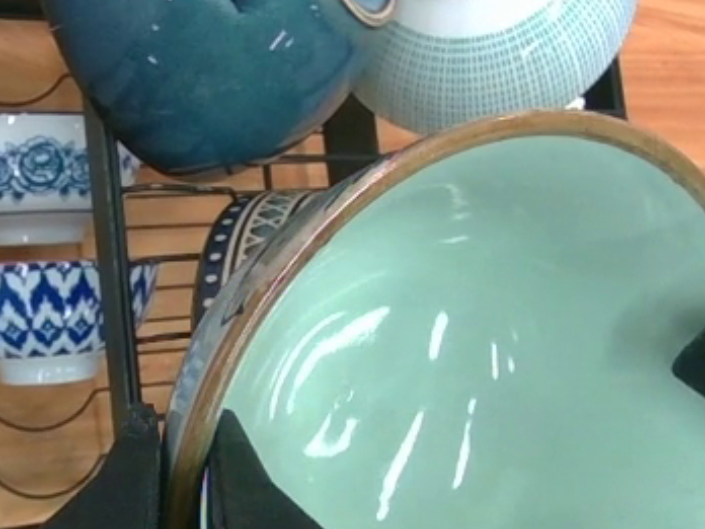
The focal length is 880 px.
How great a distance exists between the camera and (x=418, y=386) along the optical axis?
175mm

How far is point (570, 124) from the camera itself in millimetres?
137

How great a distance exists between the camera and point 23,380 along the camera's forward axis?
1.276 feet

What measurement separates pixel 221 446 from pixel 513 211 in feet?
0.229

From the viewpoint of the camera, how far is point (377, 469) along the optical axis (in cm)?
17.2

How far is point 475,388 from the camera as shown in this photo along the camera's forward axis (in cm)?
17.9

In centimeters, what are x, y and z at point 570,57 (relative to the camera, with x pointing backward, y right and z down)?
(-31.3, 7.0, -6.8)

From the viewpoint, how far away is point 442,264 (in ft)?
0.546

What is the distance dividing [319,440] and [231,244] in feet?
0.305

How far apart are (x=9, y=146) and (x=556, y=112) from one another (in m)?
0.289

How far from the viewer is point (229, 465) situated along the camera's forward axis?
11.1 centimetres

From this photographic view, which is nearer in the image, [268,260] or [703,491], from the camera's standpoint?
[268,260]

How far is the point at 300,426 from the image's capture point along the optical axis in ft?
0.524

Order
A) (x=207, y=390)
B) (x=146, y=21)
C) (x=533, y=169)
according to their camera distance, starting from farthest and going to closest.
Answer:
(x=146, y=21), (x=533, y=169), (x=207, y=390)

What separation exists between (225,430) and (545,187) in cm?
6.8

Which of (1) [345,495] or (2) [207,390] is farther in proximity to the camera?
(1) [345,495]

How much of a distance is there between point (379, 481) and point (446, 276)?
0.137ft

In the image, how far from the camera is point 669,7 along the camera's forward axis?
29.93 inches

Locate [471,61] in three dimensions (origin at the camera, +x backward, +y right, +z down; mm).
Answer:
(-305, 37, -66)

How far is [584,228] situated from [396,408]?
0.156 ft

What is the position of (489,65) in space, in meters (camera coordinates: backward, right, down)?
(-0.306, 0.043, -0.065)

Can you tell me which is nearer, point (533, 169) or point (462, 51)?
point (533, 169)

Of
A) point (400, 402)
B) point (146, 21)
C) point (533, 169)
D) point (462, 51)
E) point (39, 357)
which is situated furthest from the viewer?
point (39, 357)
